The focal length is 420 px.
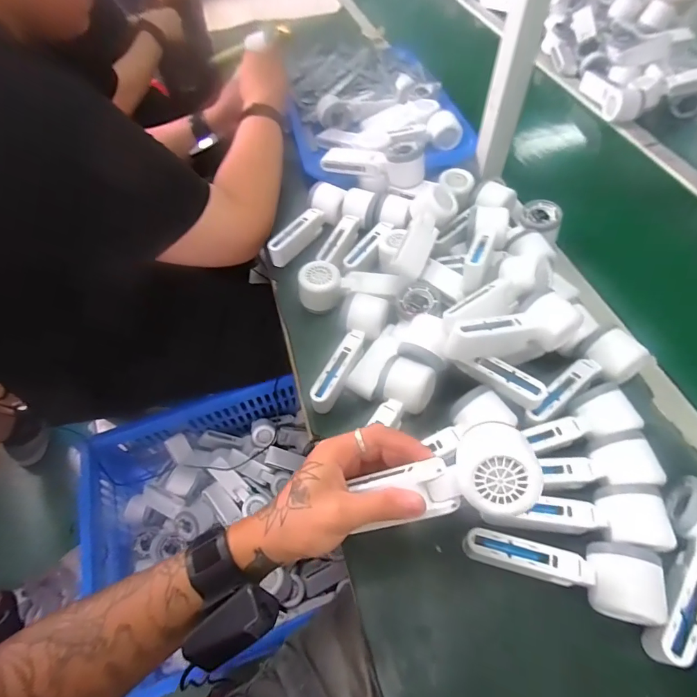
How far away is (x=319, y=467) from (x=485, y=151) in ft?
2.02

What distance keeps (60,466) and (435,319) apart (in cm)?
115.6

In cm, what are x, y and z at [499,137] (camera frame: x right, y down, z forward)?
(24.4, -34.3, 67.3)

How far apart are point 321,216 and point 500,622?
0.56 m

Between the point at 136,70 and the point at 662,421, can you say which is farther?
the point at 136,70

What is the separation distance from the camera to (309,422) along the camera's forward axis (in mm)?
497

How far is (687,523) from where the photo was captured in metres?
0.38

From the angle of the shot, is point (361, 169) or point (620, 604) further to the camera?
point (361, 169)

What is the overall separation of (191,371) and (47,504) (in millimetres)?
574

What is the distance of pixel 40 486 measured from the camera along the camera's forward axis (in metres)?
1.12

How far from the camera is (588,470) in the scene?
1.343ft

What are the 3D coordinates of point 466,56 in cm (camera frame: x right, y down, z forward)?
(41.7, -103.3, 147.2)

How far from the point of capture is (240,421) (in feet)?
3.10

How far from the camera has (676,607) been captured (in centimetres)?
35.0

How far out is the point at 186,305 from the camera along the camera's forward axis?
37.48 inches

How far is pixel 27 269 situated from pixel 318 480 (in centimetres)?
63.7

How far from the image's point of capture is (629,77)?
83.6 centimetres

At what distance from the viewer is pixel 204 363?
104.5cm

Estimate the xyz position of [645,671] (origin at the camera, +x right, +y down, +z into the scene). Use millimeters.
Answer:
(254, 276, 355)

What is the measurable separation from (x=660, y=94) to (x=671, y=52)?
11.5cm

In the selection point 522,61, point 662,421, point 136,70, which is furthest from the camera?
point 136,70

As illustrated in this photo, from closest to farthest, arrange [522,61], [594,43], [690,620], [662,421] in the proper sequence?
1. [690,620]
2. [662,421]
3. [522,61]
4. [594,43]

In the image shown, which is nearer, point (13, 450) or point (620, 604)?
point (620, 604)
